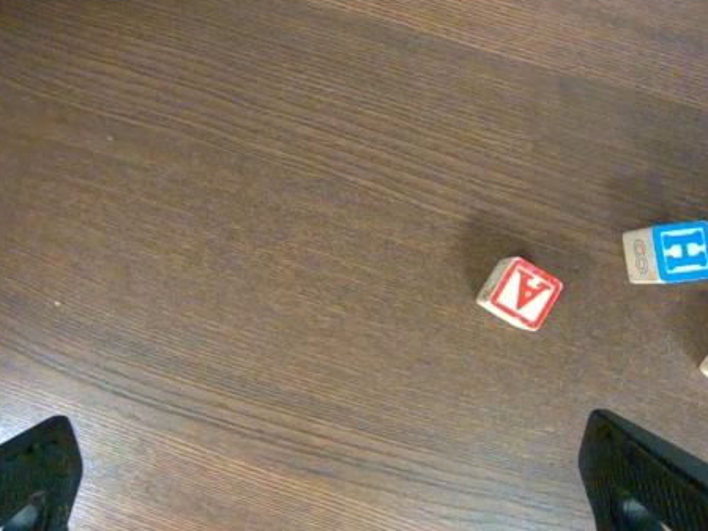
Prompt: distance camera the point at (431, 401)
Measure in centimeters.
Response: ~30.3 centimeters

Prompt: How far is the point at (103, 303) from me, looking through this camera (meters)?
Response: ~0.309 meters

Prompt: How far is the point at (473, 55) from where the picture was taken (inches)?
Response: ~12.4 inches

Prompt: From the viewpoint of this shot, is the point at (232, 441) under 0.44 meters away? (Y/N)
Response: Y

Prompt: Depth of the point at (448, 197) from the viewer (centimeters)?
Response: ~31.0 centimeters

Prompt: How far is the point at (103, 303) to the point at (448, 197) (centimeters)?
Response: ~22.0 centimeters

